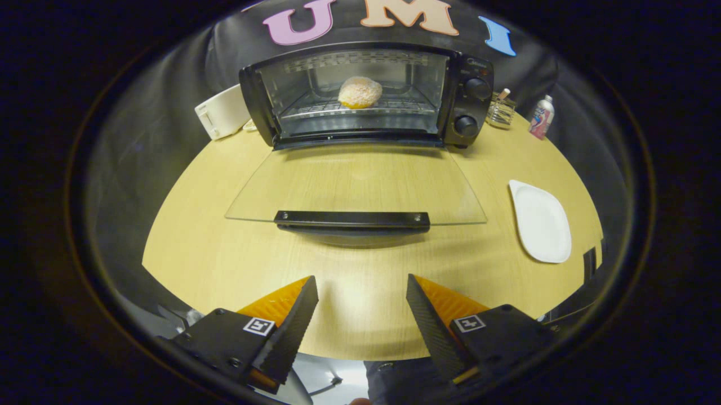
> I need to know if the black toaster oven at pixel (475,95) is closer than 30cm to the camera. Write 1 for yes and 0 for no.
1
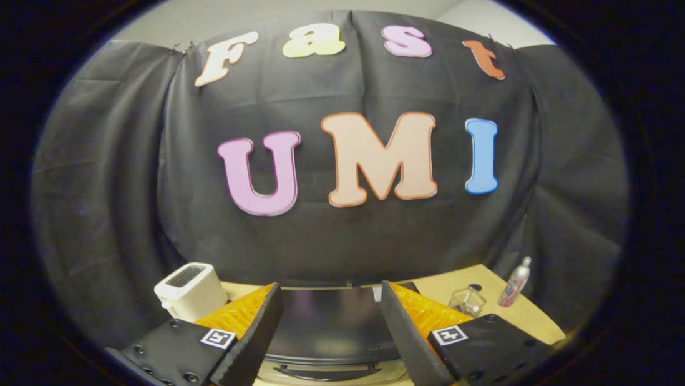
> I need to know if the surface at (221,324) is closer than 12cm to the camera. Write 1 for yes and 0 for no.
1
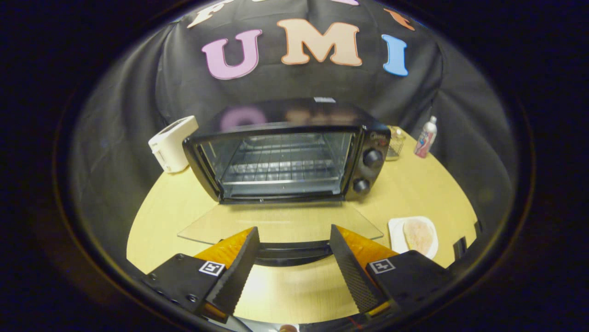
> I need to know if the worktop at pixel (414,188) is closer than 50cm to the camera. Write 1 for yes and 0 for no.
1
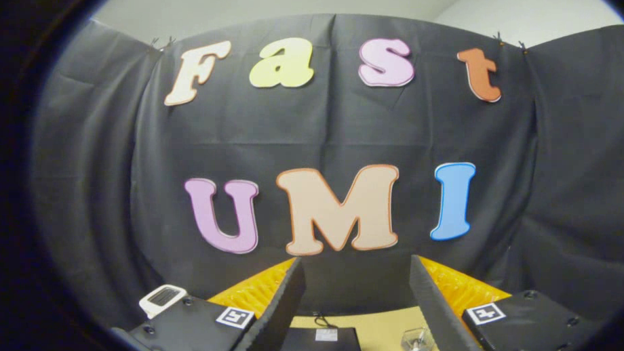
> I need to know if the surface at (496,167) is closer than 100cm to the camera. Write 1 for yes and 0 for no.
1
